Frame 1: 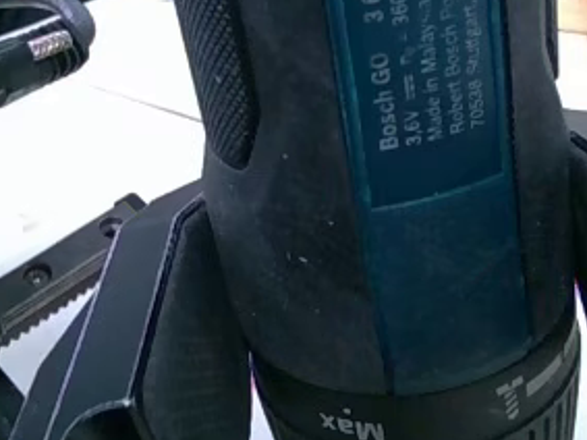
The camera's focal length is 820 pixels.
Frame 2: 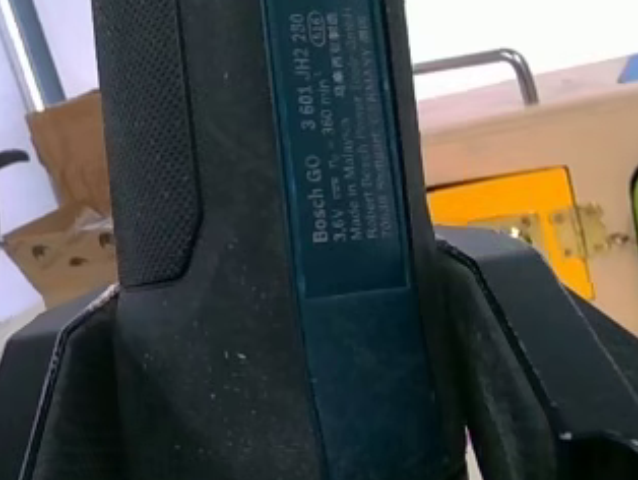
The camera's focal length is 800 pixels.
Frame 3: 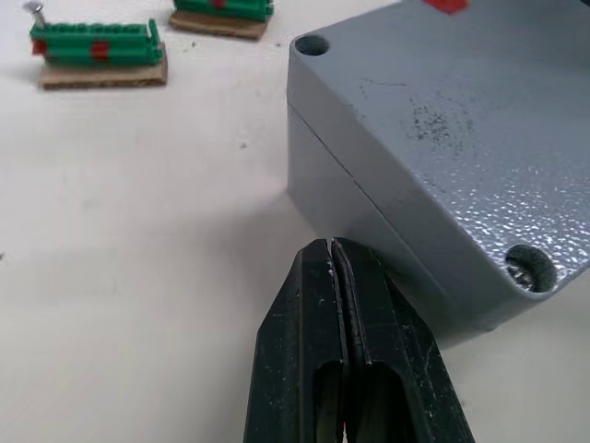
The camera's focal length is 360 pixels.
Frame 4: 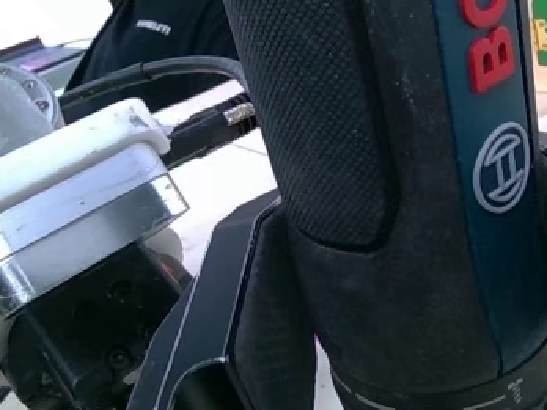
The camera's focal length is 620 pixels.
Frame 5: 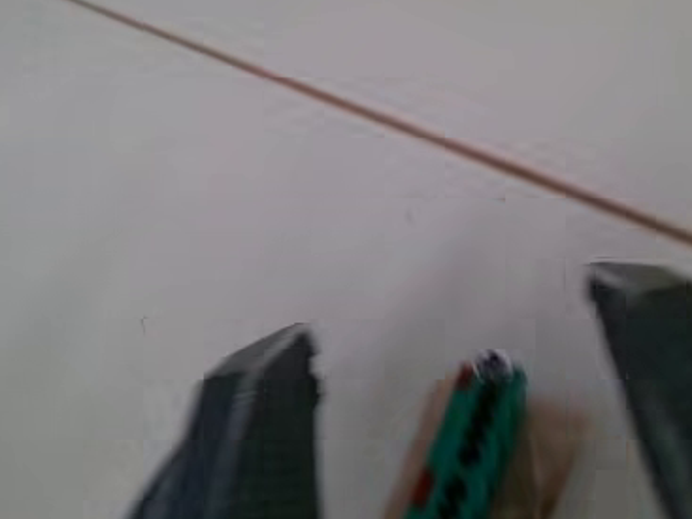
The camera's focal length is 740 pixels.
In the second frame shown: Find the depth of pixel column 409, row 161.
Approximately 8.0 cm.
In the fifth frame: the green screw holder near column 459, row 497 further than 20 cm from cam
No
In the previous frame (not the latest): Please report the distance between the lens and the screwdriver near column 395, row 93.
6.2 cm from the camera.
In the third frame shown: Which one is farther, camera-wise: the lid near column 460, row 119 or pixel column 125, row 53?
Pixel column 125, row 53, it's more distant.
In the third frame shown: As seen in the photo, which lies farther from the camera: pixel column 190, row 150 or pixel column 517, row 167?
Pixel column 190, row 150.
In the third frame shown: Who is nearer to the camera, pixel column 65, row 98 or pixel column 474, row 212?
Pixel column 474, row 212 is closest.
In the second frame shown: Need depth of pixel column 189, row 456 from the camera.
The depth is 7.7 cm.
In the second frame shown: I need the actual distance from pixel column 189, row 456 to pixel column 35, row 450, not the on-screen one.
roughly 1.7 cm
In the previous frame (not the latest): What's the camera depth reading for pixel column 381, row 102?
It's 6.3 cm away.
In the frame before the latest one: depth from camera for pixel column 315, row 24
It's about 6.3 cm away.
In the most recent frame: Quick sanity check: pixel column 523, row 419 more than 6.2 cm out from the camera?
Yes
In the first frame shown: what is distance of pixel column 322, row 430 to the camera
Roughly 8.6 cm.
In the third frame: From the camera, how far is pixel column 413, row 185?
Approximately 6.7 cm.
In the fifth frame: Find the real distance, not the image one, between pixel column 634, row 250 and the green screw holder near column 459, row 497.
I'd say 7.8 cm.
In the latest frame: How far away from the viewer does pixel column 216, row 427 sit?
About 7.7 cm.
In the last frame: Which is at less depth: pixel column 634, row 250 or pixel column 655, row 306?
Pixel column 655, row 306, by the look of it.
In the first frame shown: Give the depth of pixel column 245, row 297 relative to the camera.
8.2 cm, roughly.
